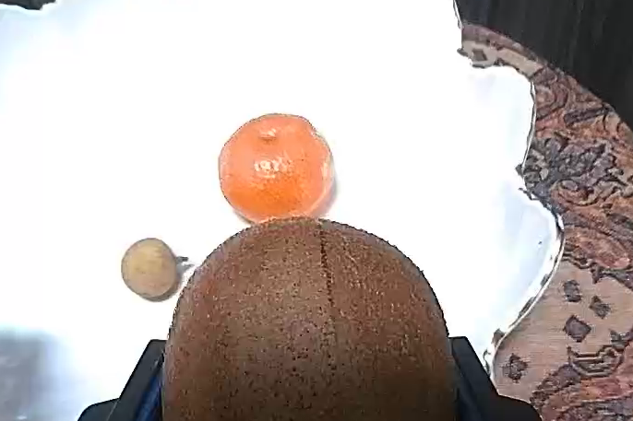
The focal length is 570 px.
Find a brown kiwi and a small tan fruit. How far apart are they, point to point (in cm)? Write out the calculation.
Brown kiwi: pixel (308, 380), depth ~ 8.3 cm
Small tan fruit: pixel (150, 268), depth ~ 20.8 cm
Offset in the image plane ~ 5.9 cm
Depth offset = 20.8 - 8.3 = 12.5 cm
Total distance = sqrt(offset in the image plane**2 + depth offset**2) = sqrt(5.9**2 + 12.5**2) = 13.8 cm
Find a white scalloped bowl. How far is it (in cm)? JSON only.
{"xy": [2, 120], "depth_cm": 25.8}
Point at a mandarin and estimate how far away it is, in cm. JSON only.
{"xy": [275, 165], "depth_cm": 21.2}
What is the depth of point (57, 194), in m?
0.253
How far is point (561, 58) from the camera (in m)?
0.449
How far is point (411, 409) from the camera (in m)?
0.085
